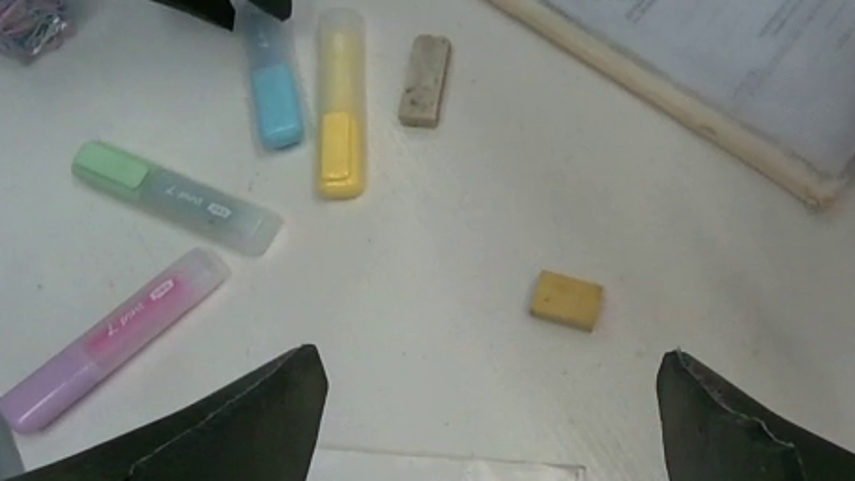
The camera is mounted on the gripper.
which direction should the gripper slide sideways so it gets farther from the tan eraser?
left

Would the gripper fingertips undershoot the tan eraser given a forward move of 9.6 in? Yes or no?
no

